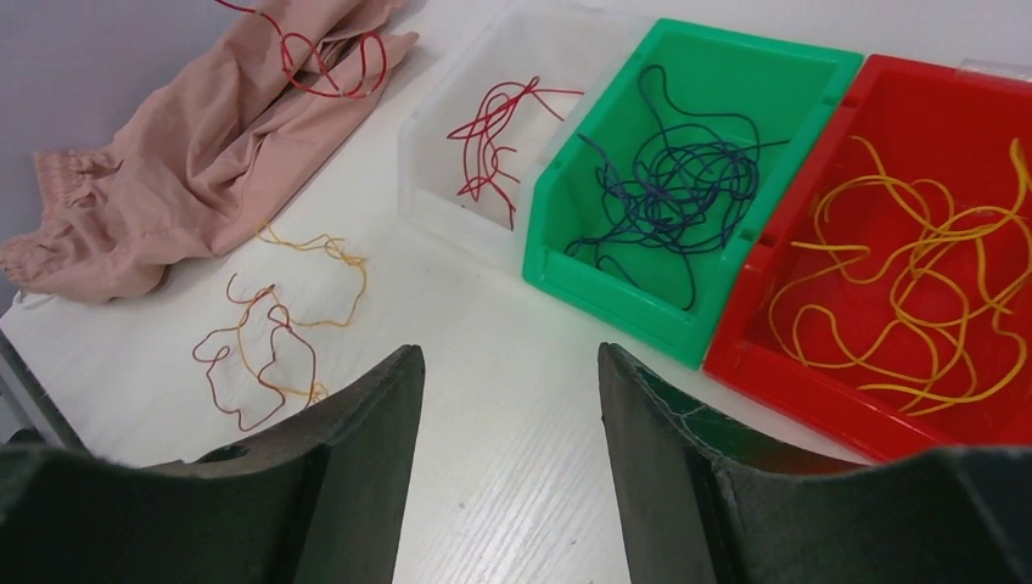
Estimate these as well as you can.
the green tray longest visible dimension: 18 cm
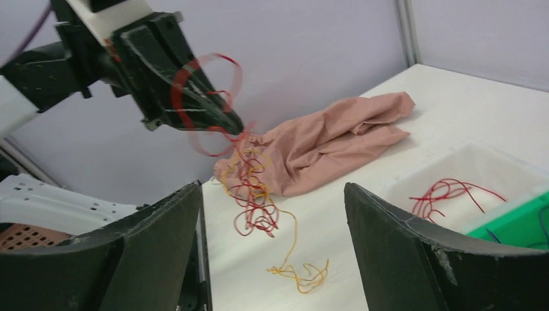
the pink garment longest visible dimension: 33 cm
